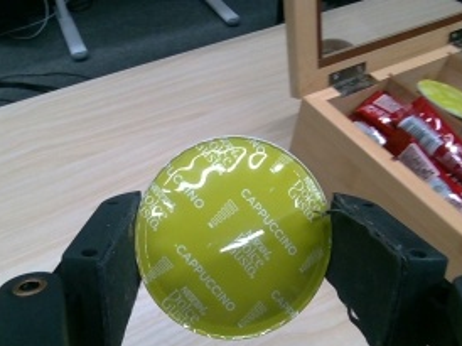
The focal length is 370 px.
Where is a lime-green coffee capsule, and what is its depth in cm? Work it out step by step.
Location: (233, 232)
Opposite edges: (232, 137), (232, 338)
Apparent size = 338 - 137 = 201 px
Real size: about 4.7 cm
Distance = focal length * real size / apparent size = 370 * 4.7 / 201 = 8.7 cm
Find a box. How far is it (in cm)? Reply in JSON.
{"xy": [454, 46], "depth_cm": 31.9}
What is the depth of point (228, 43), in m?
0.470
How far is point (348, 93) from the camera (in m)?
0.280
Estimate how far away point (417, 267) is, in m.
0.066
